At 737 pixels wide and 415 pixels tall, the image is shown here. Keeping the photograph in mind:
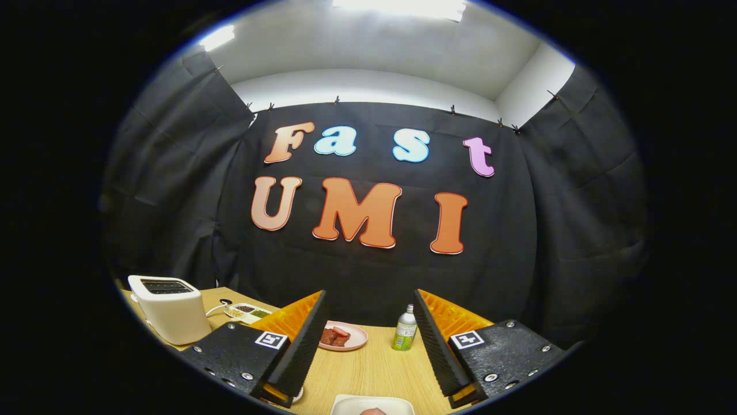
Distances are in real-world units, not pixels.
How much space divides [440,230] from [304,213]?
633 millimetres

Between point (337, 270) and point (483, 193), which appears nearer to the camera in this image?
point (337, 270)

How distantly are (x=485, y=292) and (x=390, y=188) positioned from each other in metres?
0.750

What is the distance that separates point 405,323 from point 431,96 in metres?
2.534

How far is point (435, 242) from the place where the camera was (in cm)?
79.7

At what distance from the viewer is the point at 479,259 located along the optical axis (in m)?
0.777

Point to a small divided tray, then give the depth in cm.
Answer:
(246, 312), 46.1 cm

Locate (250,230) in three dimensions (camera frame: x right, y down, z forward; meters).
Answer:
(-0.681, 0.101, 0.884)

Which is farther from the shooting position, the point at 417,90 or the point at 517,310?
the point at 417,90

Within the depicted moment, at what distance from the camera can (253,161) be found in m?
1.001

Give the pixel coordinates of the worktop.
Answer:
(374, 363)

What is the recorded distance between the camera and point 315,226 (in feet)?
2.733

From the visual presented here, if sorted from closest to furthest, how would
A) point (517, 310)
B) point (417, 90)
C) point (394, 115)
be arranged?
point (517, 310) < point (394, 115) < point (417, 90)

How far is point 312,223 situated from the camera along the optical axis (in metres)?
0.838

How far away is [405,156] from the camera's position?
93.0 cm

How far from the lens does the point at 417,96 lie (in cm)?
178.6

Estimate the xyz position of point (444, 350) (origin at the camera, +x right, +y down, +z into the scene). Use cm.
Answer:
(3.4, 7.5, 6.3)

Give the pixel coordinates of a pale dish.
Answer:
(371, 404)

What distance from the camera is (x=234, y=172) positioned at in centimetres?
98.0

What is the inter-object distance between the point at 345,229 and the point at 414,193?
14.31 inches
